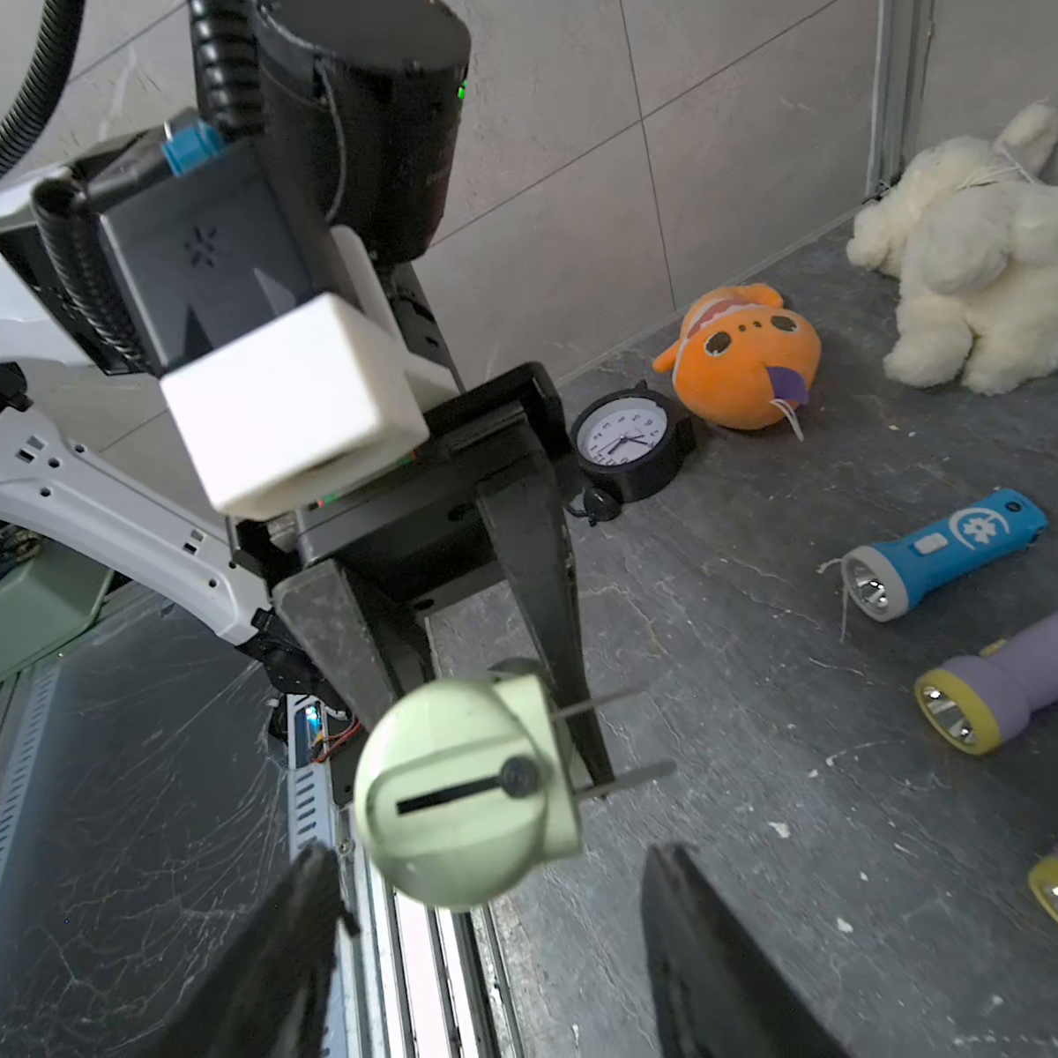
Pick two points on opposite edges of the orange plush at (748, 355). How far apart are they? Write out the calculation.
Actual size: about 11.3 cm
Edge pixels: (679, 340), (814, 371)
Size in the image = sqrt((814 - 679)^2 + (371 - 340)^2) = 139 px
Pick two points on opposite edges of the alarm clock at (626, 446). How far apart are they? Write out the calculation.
Actual size: about 11.0 cm
Edge pixels: (599, 398), (653, 494)
Size in the image = sqrt((653 - 599)^2 + (494 - 398)^2) = 110 px
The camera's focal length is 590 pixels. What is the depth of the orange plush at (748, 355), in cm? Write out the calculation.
Depth = focal length * actual size / size in the image = 590 * 11.3 / 139 = 48.0 cm
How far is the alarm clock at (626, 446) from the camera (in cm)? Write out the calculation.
Depth = focal length * actual size / size in the image = 590 * 11.0 / 110 = 59.0 cm
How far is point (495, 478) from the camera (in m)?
0.159
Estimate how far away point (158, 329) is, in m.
0.084
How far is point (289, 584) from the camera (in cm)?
16.1
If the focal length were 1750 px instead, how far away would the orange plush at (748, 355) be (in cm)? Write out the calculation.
Depth = focal length * actual size / size in the image = 1750 * 11.3 / 139 = 142.3 cm
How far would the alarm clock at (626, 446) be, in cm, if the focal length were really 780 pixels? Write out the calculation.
Depth = focal length * actual size / size in the image = 780 * 11.0 / 110 = 78.0 cm
